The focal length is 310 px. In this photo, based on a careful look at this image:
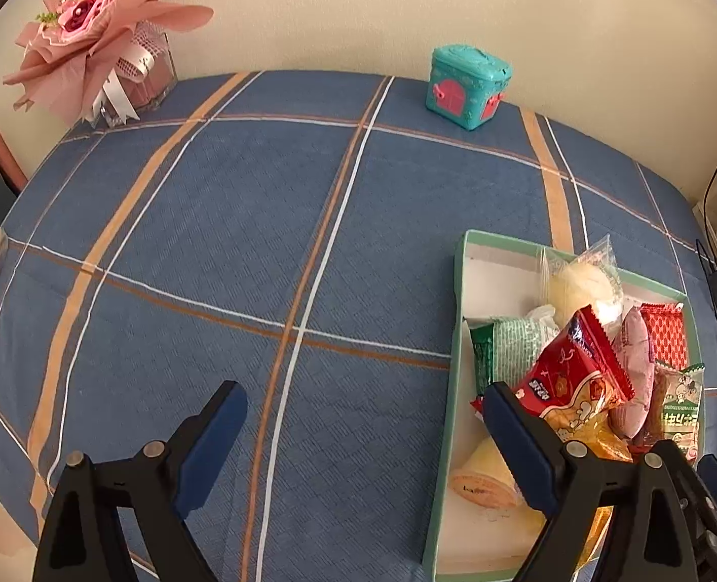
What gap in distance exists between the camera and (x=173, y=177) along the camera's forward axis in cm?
27.0

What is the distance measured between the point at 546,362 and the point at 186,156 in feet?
1.234

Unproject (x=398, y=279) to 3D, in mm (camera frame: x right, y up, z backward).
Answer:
(29, 9, -224)

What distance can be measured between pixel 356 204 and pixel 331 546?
25.4 centimetres

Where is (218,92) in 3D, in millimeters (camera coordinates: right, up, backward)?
(-205, 292, -355)

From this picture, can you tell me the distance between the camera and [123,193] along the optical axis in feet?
0.867

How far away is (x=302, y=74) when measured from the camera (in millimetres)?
370

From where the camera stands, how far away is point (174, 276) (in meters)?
0.221

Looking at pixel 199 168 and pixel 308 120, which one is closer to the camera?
pixel 199 168

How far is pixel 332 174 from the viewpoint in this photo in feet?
0.881

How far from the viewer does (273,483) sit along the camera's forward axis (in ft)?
0.522

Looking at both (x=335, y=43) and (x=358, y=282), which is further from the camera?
(x=335, y=43)

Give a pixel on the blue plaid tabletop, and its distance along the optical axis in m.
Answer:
(273, 255), 0.230 m

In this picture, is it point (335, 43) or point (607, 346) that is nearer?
point (607, 346)

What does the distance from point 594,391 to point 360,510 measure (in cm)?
14.6

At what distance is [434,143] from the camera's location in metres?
0.294

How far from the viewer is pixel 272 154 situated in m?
0.281

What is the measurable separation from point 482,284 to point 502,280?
0.019 metres
